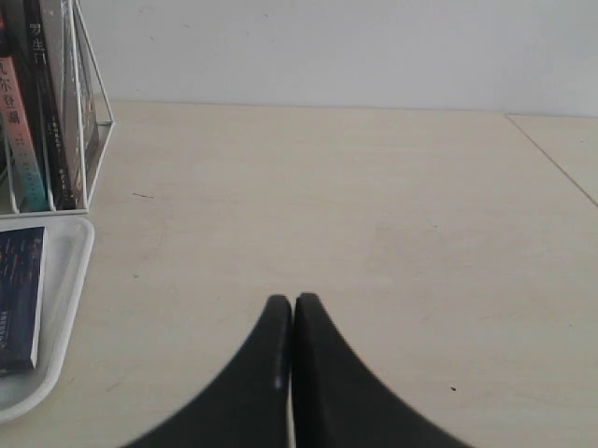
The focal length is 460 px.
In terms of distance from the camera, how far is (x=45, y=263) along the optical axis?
37.4 cm

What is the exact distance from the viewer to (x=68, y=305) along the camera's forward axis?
13.27 inches

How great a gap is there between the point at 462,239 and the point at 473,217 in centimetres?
4.4

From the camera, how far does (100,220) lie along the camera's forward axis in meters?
0.428

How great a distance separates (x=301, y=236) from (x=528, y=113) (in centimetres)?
47.9

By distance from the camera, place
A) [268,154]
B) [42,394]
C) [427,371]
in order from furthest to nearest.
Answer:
[268,154] > [427,371] > [42,394]

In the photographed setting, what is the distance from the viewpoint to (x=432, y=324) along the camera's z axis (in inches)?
13.72

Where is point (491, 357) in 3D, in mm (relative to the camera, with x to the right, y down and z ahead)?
(136, 107, 327)

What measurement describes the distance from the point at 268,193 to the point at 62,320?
225 millimetres

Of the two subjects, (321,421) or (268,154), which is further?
(268,154)

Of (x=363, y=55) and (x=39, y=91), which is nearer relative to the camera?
(x=39, y=91)

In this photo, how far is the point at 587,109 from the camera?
27.94 inches

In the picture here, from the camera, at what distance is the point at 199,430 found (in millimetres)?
62

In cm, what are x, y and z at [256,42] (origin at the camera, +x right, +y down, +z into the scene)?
(-5.5, -21.8, 62.0)

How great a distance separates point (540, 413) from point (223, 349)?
0.208 m

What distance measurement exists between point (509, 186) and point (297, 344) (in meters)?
0.490

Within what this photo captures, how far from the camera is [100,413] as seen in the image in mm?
277

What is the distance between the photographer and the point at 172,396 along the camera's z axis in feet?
0.946

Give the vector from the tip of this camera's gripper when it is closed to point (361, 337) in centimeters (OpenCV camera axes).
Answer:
(4.7, 6.4, 21.4)

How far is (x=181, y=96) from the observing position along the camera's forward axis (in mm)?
656

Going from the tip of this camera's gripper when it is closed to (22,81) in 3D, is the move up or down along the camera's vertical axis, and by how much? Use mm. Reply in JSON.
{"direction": "up", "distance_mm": 130}

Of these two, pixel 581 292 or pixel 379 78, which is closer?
pixel 581 292

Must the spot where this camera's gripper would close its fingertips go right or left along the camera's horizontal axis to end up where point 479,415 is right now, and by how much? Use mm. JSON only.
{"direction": "right", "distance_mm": 114}

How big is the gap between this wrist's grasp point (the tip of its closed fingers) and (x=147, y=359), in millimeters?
225

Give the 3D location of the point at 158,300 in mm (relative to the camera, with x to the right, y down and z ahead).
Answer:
(-106, 73, 352)

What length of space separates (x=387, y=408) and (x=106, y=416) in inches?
10.21

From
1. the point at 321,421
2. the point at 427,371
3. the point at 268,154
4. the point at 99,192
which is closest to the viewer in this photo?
the point at 321,421
